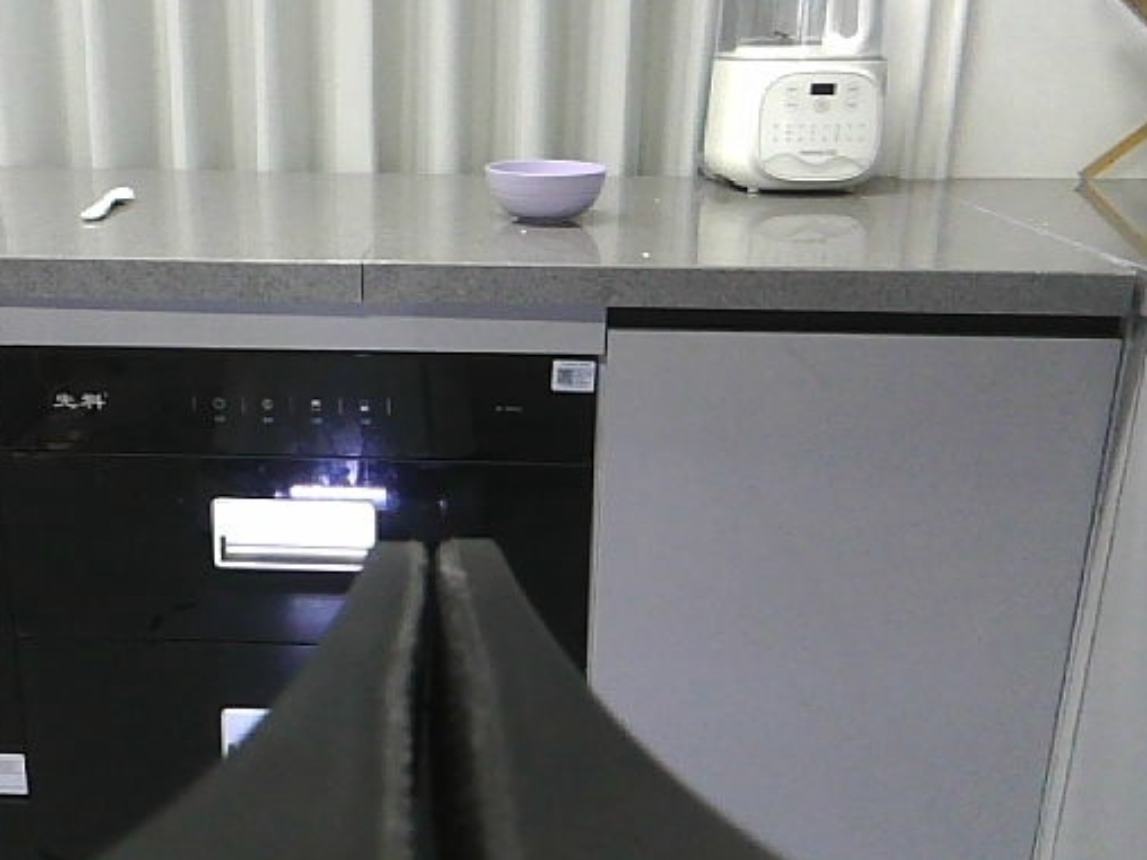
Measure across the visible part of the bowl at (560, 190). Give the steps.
Actual size ≈ 11.6 cm
Endpoints: (491, 190), (599, 190)
Size in the image = 599 - 491 = 108 px
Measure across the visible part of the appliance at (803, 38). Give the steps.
Actual size ≈ 21.6 cm
Endpoints: (719, 33), (879, 43)
Size in the image = sqrt((879 - 719)^2 + (43 - 33)^2) = 160 px
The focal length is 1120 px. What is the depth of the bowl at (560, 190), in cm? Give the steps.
Distance from the camera = focal length * actual size / size in the image = 1120 * 11.6 / 108 = 120.3 cm
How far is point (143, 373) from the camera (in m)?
1.089
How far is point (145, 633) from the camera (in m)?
1.171
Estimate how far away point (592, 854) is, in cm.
6.5
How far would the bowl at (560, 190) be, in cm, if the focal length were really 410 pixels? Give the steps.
Distance from the camera = focal length * actual size / size in the image = 410 * 11.6 / 108 = 44.0 cm
